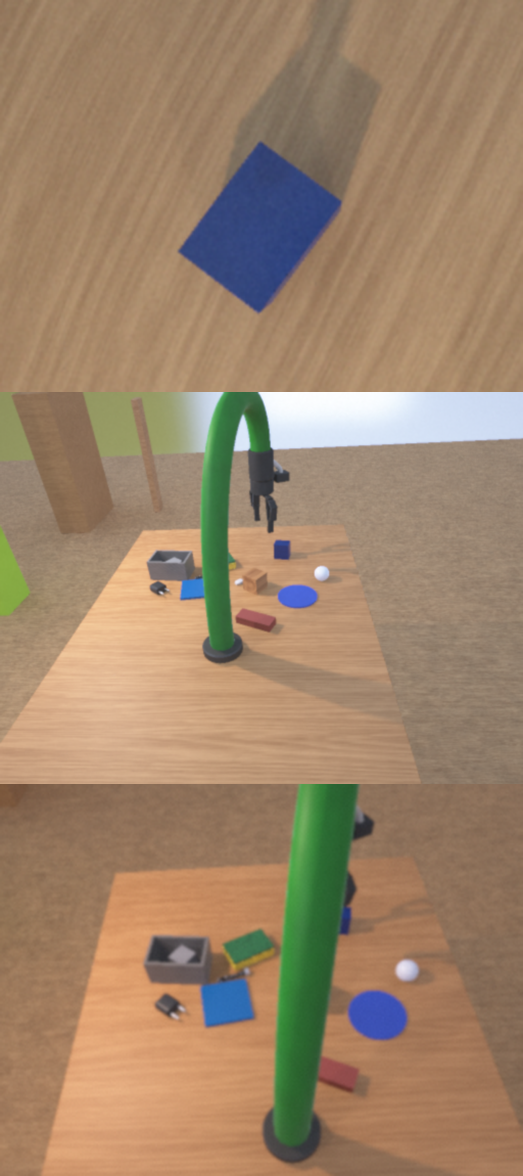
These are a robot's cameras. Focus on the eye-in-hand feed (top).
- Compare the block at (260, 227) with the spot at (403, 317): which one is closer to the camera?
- The block at (260, 227) is closer.
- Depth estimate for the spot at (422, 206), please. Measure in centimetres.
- 24.2cm or so.
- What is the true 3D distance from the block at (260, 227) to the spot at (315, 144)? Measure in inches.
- Somewhere around 2.5in.
